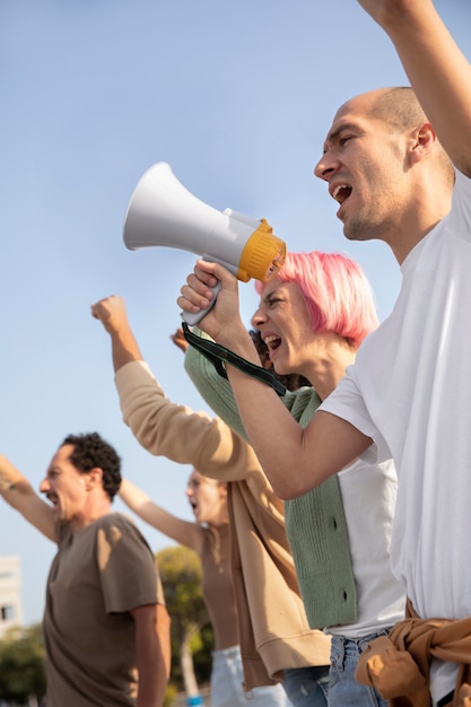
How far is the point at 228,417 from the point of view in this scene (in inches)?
155

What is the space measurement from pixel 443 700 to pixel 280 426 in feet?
2.46

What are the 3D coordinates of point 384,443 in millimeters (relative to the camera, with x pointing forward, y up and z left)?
(2471, -218, -362)

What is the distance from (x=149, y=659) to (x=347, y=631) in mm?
2372

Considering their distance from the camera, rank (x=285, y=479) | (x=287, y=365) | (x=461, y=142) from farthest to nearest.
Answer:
(x=287, y=365), (x=285, y=479), (x=461, y=142)

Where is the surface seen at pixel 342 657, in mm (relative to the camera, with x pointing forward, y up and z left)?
(3180, -952, -336)

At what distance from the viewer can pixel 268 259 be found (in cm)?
262

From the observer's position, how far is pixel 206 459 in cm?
438

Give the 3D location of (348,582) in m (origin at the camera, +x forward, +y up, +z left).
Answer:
(3.28, -0.74, -0.36)

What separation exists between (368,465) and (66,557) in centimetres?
307

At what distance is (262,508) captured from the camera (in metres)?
4.34

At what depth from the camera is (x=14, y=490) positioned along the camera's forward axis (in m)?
6.79

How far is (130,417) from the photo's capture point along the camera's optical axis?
14.6 feet

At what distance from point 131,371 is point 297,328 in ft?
3.76

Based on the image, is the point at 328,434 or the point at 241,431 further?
the point at 241,431

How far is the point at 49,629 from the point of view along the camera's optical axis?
5680 mm

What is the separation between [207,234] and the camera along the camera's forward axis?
2.70 m

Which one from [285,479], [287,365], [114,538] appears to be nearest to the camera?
[285,479]

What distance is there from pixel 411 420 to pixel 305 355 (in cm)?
160

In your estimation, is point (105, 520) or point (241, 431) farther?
point (105, 520)

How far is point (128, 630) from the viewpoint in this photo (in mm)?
5617

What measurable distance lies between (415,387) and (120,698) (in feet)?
12.5

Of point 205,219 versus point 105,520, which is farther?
point 105,520
